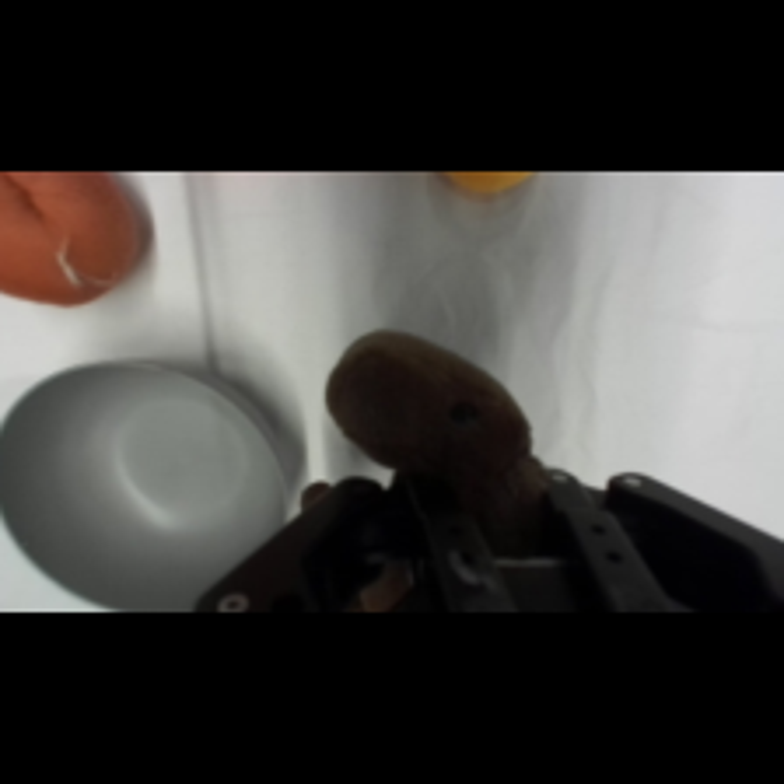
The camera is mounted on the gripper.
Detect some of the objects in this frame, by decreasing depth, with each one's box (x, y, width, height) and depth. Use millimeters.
- gray bowl: [0, 364, 287, 248]; 309 mm
- orange plush toy: [0, 172, 140, 132]; 208 mm

